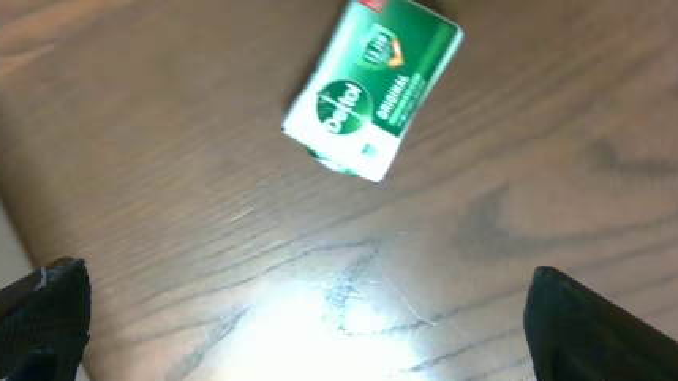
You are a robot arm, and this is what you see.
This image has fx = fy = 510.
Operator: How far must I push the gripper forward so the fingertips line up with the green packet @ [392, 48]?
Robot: 0.169 m
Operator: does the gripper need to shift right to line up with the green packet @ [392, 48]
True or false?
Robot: True
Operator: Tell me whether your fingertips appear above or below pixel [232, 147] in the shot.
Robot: Below
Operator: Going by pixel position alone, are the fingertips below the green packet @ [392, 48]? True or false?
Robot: True
